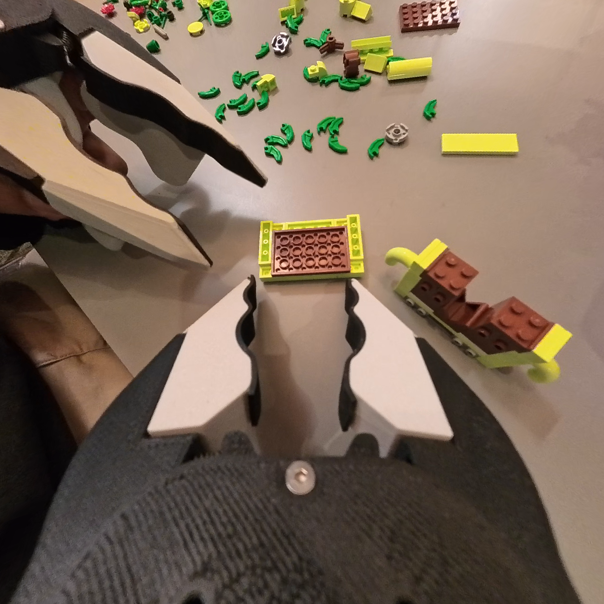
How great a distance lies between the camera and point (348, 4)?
22.9 centimetres

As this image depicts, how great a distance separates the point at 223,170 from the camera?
198mm

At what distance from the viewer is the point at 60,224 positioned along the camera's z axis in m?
0.19

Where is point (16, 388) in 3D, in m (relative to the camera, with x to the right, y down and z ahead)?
(-0.172, 0.052, 0.153)

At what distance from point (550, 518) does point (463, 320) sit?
95mm

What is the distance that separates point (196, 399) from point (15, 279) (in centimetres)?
28.4

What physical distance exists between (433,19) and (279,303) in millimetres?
285

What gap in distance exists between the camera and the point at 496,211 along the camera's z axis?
6.45 inches

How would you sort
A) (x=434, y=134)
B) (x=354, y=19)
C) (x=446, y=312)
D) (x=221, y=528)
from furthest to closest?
(x=354, y=19), (x=434, y=134), (x=446, y=312), (x=221, y=528)

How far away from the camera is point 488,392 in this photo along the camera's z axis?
0.13 m

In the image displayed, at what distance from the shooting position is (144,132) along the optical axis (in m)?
0.15

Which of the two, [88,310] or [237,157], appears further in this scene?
[88,310]

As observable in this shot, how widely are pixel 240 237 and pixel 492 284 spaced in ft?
0.54

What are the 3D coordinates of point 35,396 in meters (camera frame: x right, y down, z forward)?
(-0.170, 0.060, 0.162)

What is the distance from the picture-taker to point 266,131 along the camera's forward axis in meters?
0.21

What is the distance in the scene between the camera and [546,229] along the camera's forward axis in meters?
0.16

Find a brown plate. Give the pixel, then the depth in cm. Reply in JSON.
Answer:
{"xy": [429, 16], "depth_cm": 22.2}

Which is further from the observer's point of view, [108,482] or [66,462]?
[66,462]
